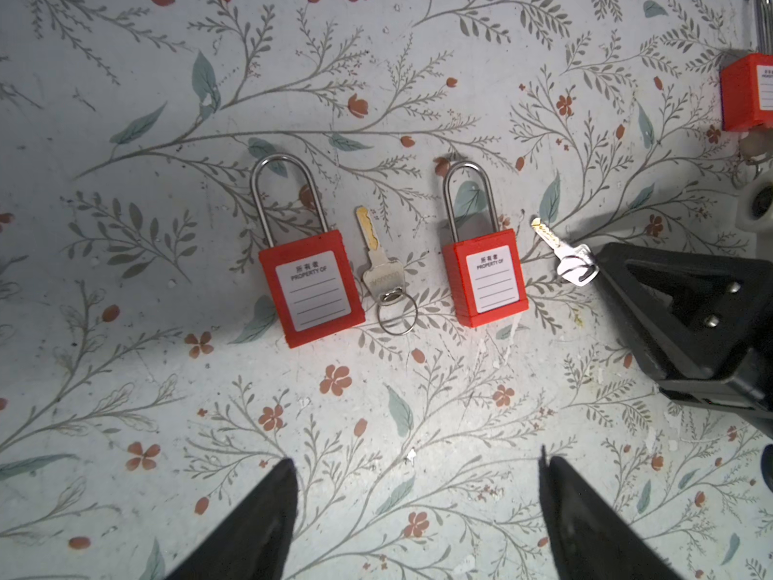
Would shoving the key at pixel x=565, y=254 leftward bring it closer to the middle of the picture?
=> yes
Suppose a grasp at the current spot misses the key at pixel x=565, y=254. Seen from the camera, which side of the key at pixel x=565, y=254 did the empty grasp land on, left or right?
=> left
